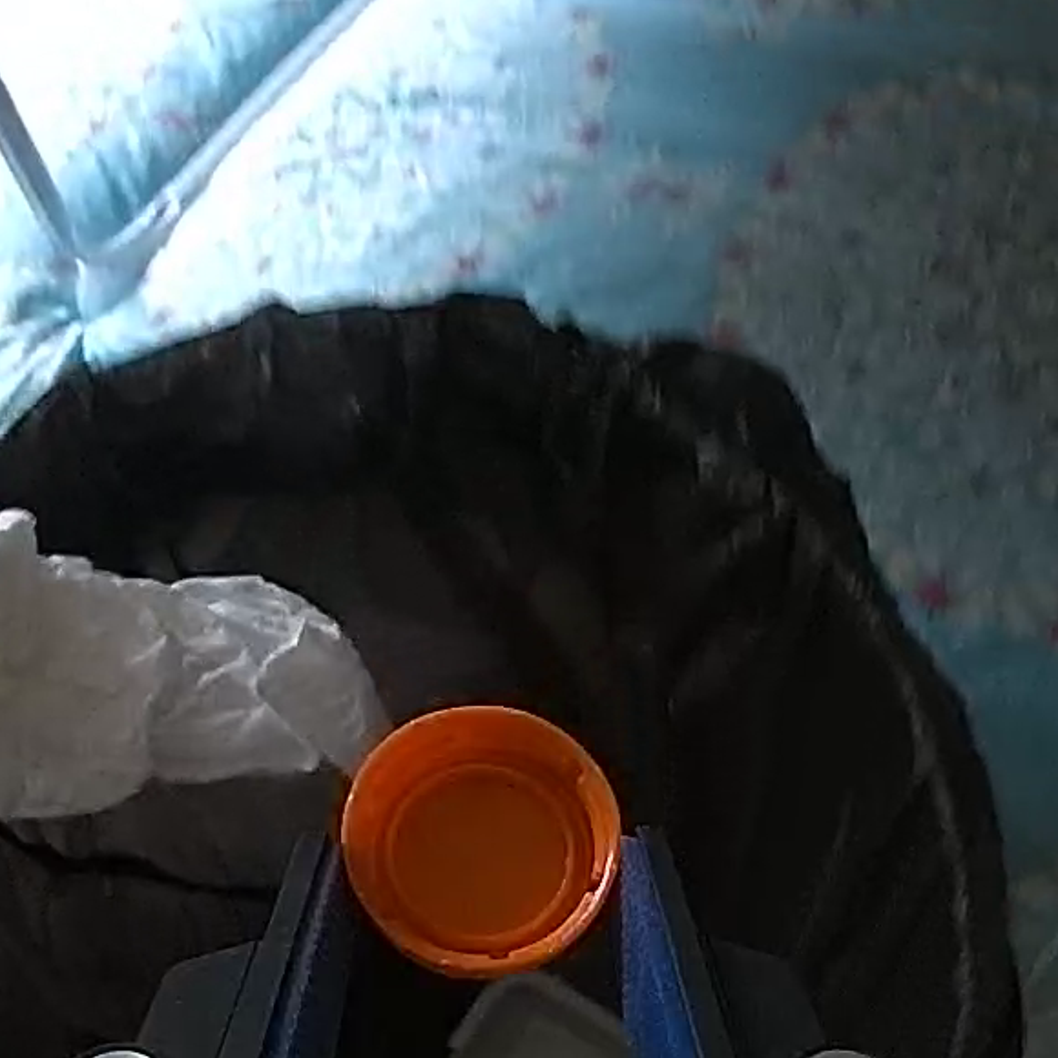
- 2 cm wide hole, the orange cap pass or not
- no
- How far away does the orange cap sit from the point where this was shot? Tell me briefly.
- It's 12.2 cm away.
